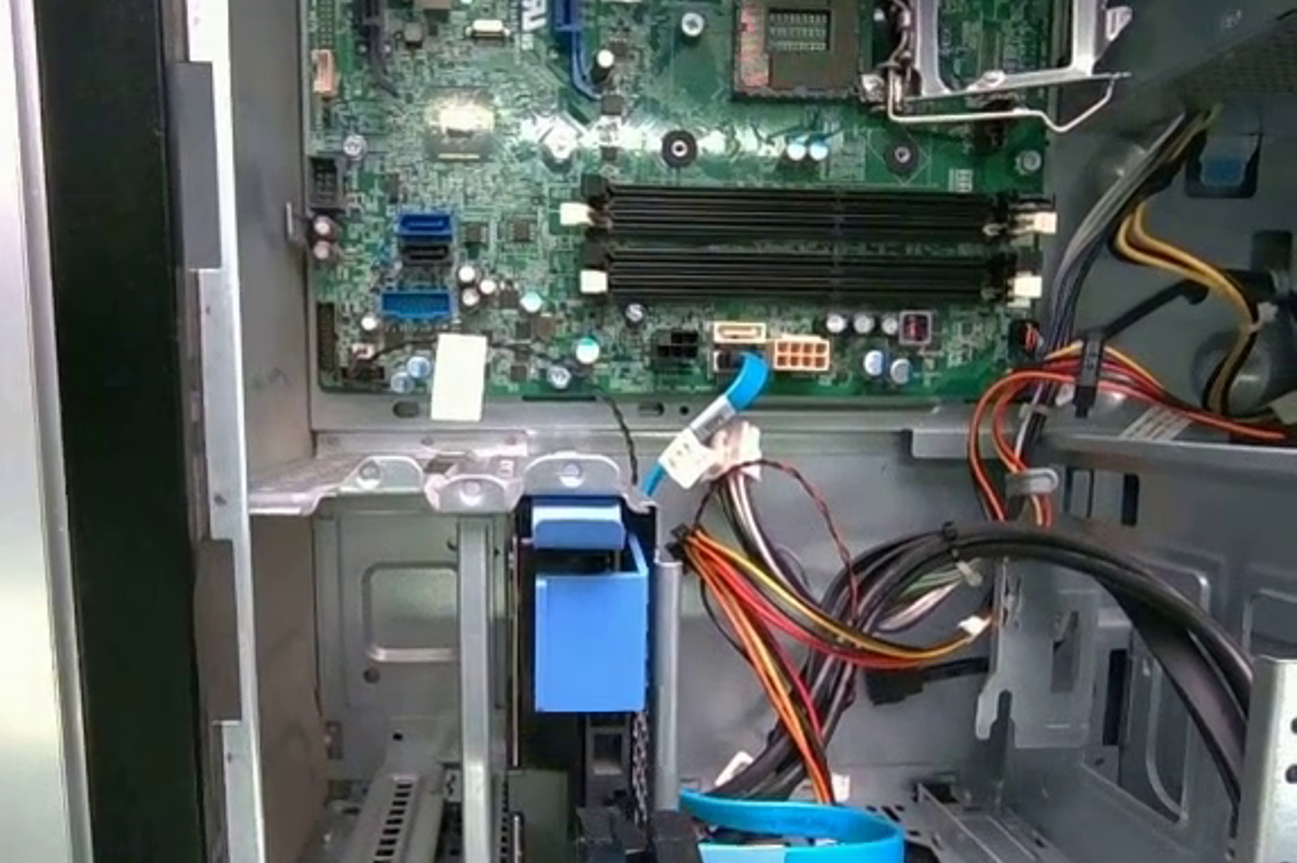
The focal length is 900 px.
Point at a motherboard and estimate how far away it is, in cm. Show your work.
Location: (631, 168)
Edges: (310, 176), (1040, 176)
Apparent size = 1040 - 310 = 730 px
Physical size ≈ 24.0 cm
Depth = focal length * physical size / apparent size = 900 * 24.0 / 730 = 29.6 cm
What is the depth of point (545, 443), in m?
0.303
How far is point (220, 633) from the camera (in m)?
0.151
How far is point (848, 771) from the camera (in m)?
0.337
